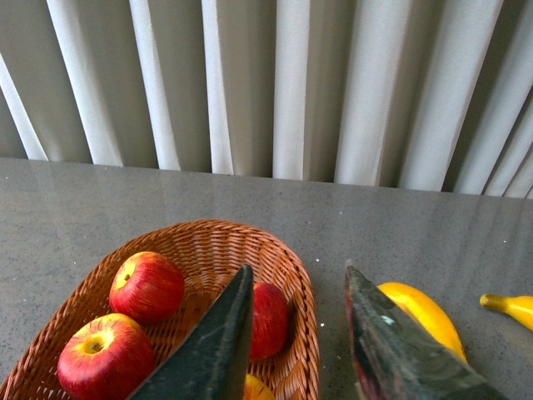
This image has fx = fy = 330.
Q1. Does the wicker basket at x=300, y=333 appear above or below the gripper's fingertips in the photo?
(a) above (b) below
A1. b

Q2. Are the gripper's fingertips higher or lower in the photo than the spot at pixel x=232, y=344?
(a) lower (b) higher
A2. b

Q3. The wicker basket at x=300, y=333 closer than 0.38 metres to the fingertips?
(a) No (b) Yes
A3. b

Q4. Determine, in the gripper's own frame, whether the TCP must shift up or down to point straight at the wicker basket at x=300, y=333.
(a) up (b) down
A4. b

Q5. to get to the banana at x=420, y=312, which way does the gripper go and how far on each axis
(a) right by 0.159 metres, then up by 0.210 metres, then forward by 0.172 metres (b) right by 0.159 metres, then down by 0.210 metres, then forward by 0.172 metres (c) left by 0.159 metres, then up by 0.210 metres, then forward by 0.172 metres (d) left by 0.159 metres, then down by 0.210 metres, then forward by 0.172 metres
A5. b

